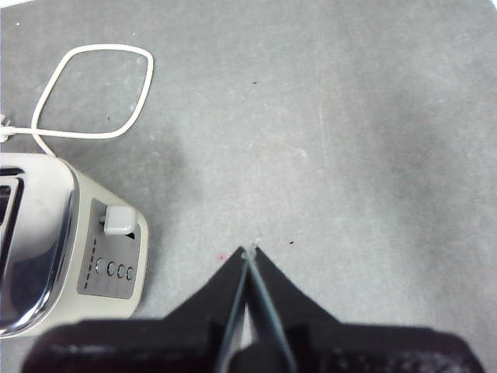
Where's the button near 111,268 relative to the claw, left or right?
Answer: It's left for the button near 111,268.
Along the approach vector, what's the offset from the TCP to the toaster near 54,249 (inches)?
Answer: 4.9 in more.
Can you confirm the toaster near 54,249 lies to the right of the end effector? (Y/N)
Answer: N.
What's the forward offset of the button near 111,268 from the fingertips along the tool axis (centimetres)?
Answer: 17.4 cm in the pointing direction.
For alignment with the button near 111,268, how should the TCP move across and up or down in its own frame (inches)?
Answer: In the end effector's frame, pointing the fingers straight at the button near 111,268 calls for a shift of 5.5 in left and 5.0 in down.
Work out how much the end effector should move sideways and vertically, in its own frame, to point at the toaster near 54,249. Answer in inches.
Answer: It's 6.2 in left and 2.9 in down in the gripper's frame.
